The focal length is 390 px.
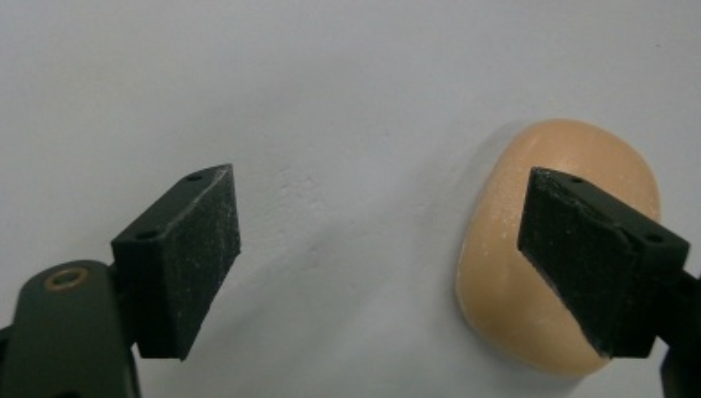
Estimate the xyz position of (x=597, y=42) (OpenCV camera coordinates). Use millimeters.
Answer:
(125, -79, 193)

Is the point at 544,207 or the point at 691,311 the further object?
the point at 544,207

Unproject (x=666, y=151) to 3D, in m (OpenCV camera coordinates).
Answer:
(0.141, -0.021, 0.170)

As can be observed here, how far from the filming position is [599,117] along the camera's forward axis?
0.573 ft

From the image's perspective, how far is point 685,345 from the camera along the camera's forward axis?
65 mm

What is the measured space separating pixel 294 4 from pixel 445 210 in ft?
0.403

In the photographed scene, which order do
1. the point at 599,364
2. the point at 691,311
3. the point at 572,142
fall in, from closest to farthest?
the point at 691,311
the point at 599,364
the point at 572,142

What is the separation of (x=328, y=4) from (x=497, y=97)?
0.092 meters

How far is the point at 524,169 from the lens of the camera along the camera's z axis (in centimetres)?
13.4

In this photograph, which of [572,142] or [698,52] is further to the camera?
[698,52]

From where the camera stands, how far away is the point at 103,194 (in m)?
0.144

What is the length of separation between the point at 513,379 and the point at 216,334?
10.0 centimetres

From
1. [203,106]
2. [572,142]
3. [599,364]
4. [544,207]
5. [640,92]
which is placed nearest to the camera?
[544,207]

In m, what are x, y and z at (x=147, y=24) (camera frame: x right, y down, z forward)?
(-0.092, -0.079, 0.176)

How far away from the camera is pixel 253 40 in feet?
0.582

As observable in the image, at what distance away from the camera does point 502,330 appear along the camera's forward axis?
116 mm

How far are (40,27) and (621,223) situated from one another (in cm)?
22.6

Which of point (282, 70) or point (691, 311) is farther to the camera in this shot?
point (282, 70)

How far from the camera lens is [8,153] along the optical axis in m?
0.148

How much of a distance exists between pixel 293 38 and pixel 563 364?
0.166m

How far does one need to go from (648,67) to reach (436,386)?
185mm

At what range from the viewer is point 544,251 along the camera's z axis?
0.095m

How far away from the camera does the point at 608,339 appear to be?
0.244 ft
